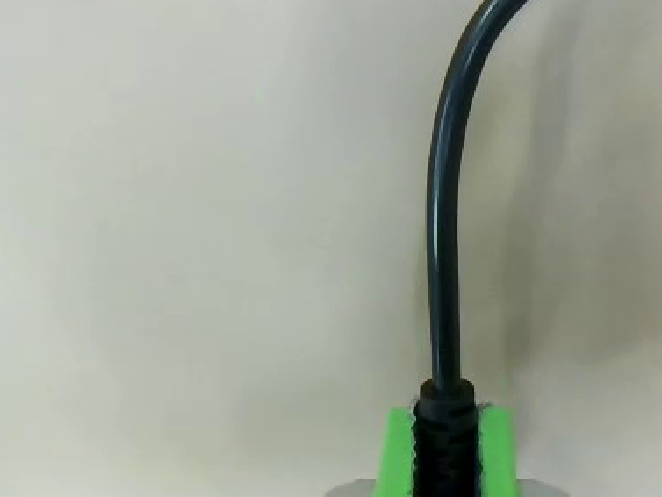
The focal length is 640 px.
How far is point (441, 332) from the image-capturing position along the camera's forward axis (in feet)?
0.439

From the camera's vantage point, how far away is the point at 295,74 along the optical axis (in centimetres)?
15.9

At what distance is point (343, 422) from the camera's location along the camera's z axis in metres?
0.193

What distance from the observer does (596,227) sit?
0.155 m

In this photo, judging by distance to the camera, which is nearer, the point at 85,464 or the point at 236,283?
the point at 236,283

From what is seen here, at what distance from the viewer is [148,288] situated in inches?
7.52

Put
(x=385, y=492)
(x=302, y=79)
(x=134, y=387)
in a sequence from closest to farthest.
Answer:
(x=385, y=492)
(x=302, y=79)
(x=134, y=387)

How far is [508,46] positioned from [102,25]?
10.9 cm

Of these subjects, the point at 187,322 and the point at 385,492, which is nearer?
the point at 385,492

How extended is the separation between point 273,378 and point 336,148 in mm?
74

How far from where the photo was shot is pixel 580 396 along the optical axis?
173 mm

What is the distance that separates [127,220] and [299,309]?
0.190 ft

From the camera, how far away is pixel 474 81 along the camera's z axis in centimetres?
12.1

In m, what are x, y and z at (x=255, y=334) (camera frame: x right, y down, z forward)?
(-0.023, 0.025, 0.188)

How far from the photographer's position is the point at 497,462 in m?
0.116

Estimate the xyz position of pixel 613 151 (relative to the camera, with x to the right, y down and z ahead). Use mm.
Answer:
(70, -25, 147)

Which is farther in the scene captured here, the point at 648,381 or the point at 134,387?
the point at 134,387

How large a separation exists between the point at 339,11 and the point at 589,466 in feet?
0.501

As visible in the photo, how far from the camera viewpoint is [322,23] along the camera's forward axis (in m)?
0.152

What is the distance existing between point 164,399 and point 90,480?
2.44 inches

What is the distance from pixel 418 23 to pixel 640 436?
137mm

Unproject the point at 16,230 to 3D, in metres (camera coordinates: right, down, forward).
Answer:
(-0.105, -0.006, 0.195)

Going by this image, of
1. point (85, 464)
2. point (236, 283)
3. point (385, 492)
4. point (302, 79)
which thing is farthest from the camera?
point (85, 464)
